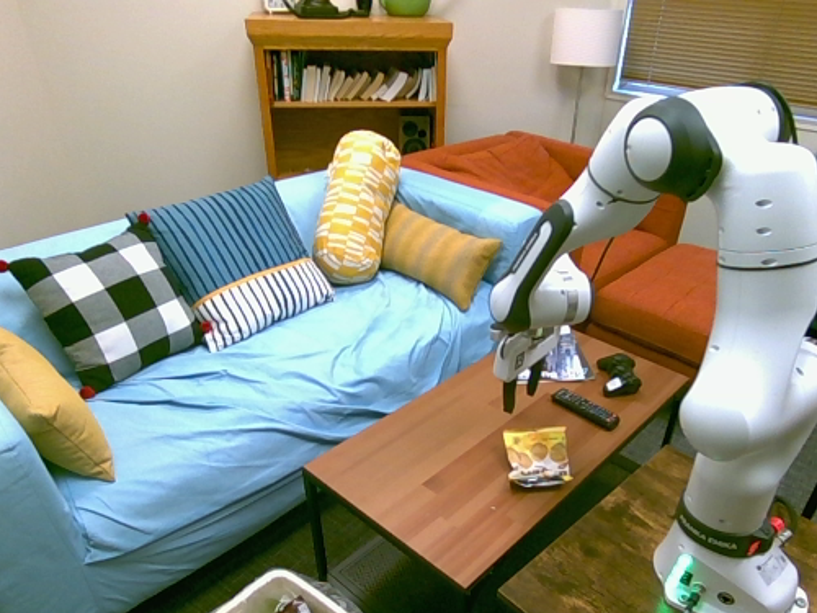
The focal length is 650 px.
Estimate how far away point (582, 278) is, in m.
1.09
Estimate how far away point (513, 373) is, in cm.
121.4
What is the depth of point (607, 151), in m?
0.85
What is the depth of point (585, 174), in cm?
90.5
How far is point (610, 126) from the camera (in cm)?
84.8
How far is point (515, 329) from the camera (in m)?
1.07
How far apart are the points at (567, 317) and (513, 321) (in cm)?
10.1
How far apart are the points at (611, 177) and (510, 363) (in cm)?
41.4
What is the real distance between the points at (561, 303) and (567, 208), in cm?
18.6
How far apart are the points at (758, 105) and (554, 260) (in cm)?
32.9
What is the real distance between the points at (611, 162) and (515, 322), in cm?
29.6
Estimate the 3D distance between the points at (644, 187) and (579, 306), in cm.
26.1
